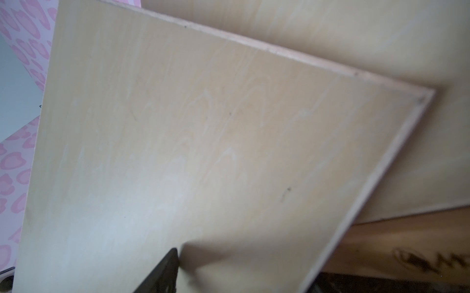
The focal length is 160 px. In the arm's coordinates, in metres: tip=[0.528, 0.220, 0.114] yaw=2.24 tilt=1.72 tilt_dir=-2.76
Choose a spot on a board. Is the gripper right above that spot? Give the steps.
Board: at (217, 144)
Spot straight below the gripper: (241, 241)
Gap right in the picture ≈ 0.041 m (measured in the arm's xy plane; from this camera angle, the point appears left of the landing spot)
Gap up in the picture ≈ -0.006 m (measured in the arm's xy plane; from this camera angle, the point appears above the landing spot)
Picture right, in the arm's axes = (cos(yaw), sin(yaw)) = (cos(2.24), sin(2.24)) = (-0.620, 0.784)
Picture up, in the arm's axes = (-sin(yaw), cos(yaw)) = (-0.784, -0.620)
Move = gap right × picture right + gap up × picture up = 0.041 × (-0.620, 0.784) + (-0.006) × (-0.784, -0.620) = (-0.021, 0.036) m
New position = tip + move = (0.528, 0.220) + (-0.021, 0.036) = (0.507, 0.256) m
Length of the move = √((-0.021)² + 0.036²) = 0.042 m
Lined up (within 0.02 m)? 0.042 ≥ 0.02, so no
